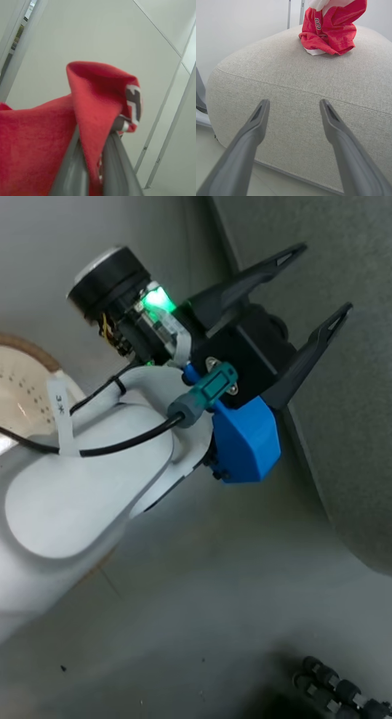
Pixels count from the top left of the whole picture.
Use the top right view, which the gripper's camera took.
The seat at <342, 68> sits 10.1 in from the camera.
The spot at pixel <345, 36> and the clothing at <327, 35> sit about 1.6 in from each other.
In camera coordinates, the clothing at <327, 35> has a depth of 11.1 in.
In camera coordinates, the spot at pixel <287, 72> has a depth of 9.9 in.
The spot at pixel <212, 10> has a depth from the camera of 19.7 in.
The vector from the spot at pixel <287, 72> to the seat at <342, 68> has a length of 4.3 in.
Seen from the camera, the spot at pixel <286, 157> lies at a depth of 11.5 in.
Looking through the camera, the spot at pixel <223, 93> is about 10.8 in away.
